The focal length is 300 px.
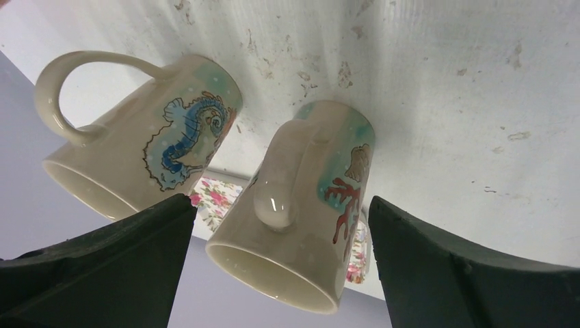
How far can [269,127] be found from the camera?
292 millimetres

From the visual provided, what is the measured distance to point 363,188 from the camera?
0.21m

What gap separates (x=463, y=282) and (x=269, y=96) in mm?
220

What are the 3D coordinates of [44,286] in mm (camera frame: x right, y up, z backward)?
(-50, -25, -60)

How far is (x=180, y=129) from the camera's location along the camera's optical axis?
0.21 metres

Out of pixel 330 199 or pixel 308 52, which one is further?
pixel 308 52

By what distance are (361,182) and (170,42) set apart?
20.2cm

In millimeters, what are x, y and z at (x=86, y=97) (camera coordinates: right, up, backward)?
(-272, 95, -395)

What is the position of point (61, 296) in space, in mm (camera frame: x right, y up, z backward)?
(-50, -29, -65)

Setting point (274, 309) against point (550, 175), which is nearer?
point (550, 175)

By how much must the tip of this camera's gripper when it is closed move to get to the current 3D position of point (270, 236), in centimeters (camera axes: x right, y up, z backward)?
(-0.4, -1.9, -0.8)

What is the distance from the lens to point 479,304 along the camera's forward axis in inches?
2.39

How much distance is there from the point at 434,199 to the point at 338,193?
0.459 feet

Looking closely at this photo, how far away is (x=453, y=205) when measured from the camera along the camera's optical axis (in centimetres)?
27.1

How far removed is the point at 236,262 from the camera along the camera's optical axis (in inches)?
8.54

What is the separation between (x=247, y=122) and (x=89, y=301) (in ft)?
0.79

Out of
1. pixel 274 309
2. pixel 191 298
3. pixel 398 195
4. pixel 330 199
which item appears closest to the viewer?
pixel 330 199

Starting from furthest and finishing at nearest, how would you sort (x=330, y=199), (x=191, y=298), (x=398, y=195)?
(x=191, y=298), (x=398, y=195), (x=330, y=199)

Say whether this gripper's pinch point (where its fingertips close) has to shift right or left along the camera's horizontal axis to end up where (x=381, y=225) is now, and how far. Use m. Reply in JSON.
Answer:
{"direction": "right", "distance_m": 0.045}

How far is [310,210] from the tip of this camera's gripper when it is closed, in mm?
28

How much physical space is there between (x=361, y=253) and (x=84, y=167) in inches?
13.94

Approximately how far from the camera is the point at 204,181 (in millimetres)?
443

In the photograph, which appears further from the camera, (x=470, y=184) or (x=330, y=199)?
(x=470, y=184)

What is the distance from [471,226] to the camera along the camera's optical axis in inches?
11.20

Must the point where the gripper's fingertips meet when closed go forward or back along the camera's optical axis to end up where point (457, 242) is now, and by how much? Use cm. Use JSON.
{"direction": "back", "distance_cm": 6.2}

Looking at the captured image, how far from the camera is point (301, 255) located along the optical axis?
156 mm

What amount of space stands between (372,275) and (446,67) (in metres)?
0.37
